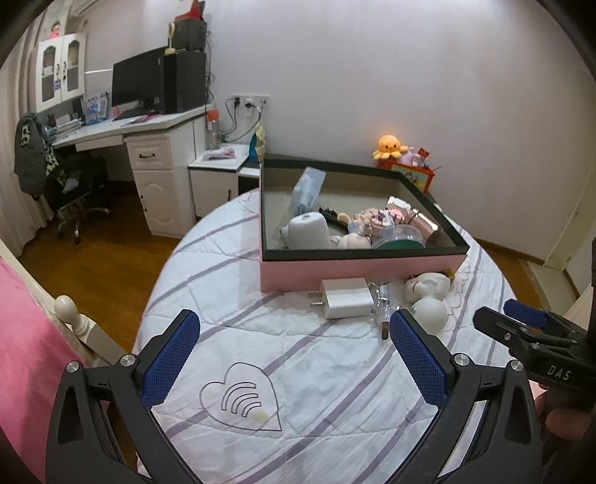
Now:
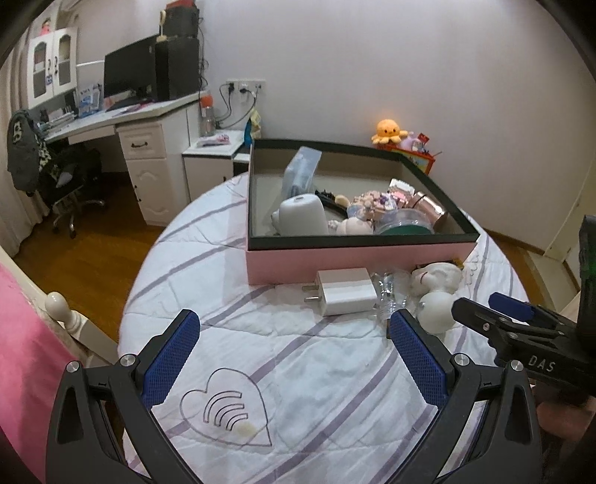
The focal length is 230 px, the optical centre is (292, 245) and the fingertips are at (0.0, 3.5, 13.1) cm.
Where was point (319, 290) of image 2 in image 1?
[323, 297]
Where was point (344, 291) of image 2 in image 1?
[345, 297]
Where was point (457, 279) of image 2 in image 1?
[446, 287]
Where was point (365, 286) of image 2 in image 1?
[363, 293]
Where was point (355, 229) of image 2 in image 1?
[355, 244]
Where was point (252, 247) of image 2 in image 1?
[266, 258]
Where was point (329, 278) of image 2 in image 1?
[332, 286]
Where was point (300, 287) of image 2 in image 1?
[306, 294]
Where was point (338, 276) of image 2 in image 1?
[340, 285]
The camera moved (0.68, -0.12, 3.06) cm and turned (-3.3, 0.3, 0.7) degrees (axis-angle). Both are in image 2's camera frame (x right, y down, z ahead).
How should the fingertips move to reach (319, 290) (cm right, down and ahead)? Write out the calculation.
In image 1: (323, 297)
Lens distortion: small
Without the rotation = (323, 297) rotated by (3.3, -0.3, -0.7) degrees = (322, 283)
Parallax in y = 283 − 290 = -7 px, too small to triangulate
Depth ≈ 20.2 cm
Right of the camera ≈ 2.4 cm
Down from the camera ≈ 4.1 cm
From the fingertips = (right, down, depth) − fingertips = (2.4, 4.1, 20.2) − (0.0, 3.5, 13.1) = (2.4, 0.6, 7.1) cm
Between the fingers? no
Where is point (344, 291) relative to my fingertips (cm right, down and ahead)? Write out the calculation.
In image 1: (345, 297)
Lens distortion: small
Without the rotation = (345, 297) rotated by (3.3, -0.3, -0.7) degrees = (344, 283)
Parallax in y = 283 − 291 = -8 px, too small to triangulate
Depth ≈ 19.4 cm
Right of the camera = (x − centre x) × depth ÷ focal length = (344 − 292) × 19.4 ÷ 230 = 4.4 cm
Down from the camera = (y − centre y) × depth ÷ focal length = (291 − 245) × 19.4 ÷ 230 = 3.9 cm
From the fingertips = (right, down, depth) − fingertips = (4.4, 3.9, 19.4) − (0.0, 3.5, 13.1) = (4.4, 0.4, 6.3) cm
Between the fingers? no
